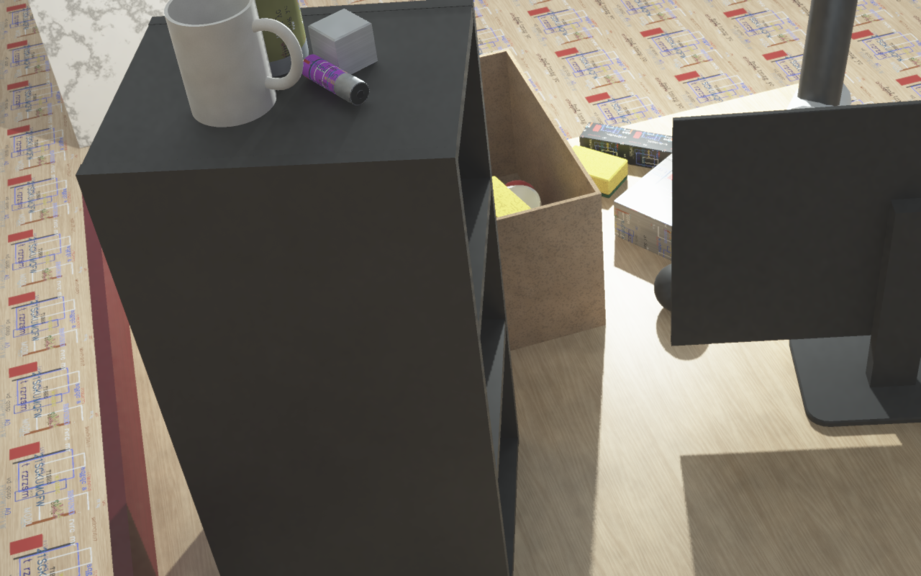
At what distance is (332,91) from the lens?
1.10m

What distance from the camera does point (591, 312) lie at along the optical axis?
5.645 feet

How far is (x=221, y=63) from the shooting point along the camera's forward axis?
3.435 ft

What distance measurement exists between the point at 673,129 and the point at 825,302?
12.55 inches

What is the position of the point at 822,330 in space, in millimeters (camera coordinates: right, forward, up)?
(437, 1570, -51)

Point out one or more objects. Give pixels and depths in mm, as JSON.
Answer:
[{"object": "mug", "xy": [227, 59], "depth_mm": 1047}, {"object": "box", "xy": [627, 144], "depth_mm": 1987}]

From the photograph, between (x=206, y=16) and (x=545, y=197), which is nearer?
(x=206, y=16)

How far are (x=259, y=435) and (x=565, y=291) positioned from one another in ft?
1.85

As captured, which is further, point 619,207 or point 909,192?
point 619,207

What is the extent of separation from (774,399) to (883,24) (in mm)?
2285

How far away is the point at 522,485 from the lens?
1545mm

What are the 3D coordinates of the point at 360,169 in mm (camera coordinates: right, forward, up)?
(-79, 1032, 94)

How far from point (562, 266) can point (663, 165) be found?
328mm

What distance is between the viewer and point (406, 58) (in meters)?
1.14

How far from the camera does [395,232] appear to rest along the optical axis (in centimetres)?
107.2

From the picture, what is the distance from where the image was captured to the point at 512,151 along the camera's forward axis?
199.1 cm

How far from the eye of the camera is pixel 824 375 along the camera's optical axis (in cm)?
161.7
